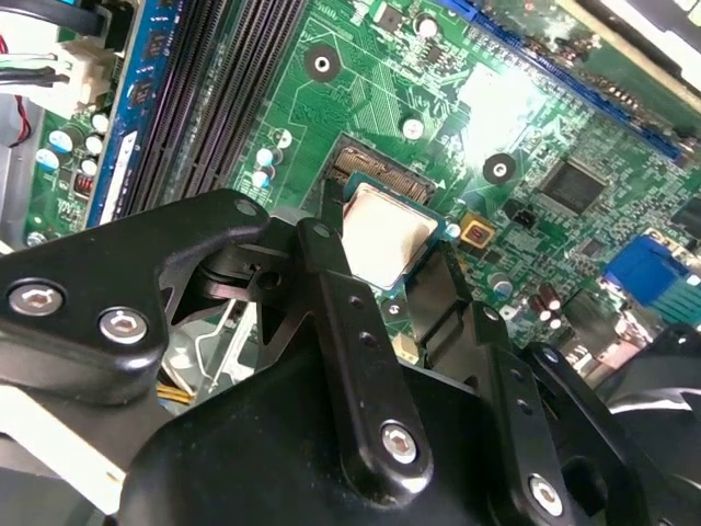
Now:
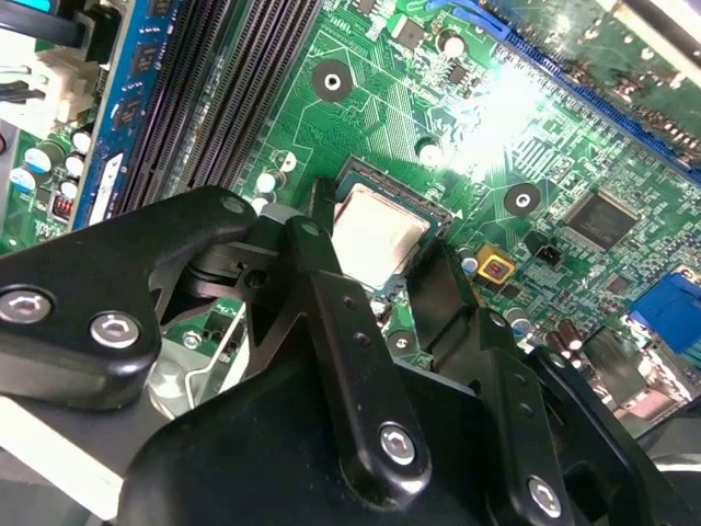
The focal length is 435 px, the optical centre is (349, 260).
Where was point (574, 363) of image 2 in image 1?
[554, 324]
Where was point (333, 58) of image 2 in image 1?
[322, 42]
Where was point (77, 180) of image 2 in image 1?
[96, 157]
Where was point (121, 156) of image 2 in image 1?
[135, 134]
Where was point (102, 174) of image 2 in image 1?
[119, 149]
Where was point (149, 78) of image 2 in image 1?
[159, 63]
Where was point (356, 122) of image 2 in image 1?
[345, 100]
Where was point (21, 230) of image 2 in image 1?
[45, 209]
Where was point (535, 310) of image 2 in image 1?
[516, 274]
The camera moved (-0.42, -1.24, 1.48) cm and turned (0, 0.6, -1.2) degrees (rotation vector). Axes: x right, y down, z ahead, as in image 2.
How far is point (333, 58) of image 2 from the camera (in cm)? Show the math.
In image 1: (322, 42)
Lens distortion: small
Corrected for the turn = (322, 42) rotated by (0, -0.6, 1.2) degrees = (322, 41)
Shift in y = 41 - 58 = -17 px
Pixels from centre = 41 - 260 = -219 px
Depth = (focal length * move down - pixels from centre * move ahead) / shift = (435 * (-1.24) - (-219) * 1.48) / (-17) = (-539.4 - (-324.12)) / (-17) = -215.28 / (-17) = 12.7 cm
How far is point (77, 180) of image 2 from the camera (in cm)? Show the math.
In image 1: (96, 157)
Lens distortion: small
Corrected for the turn = (96, 157) rotated by (0, -0.6, 1.2) degrees = (92, 151)
Shift in y = 151 - 180 = -29 px
Pixels from centre = 151 - 260 = -109 px
Depth = (focal length * move down - pixels from centre * move ahead) / shift = (435 * (-1.24) - (-109) * 1.48) / (-29) = (-539.4 - (-161.32)) / (-29) = -378.08 / (-29) = 13.0 cm
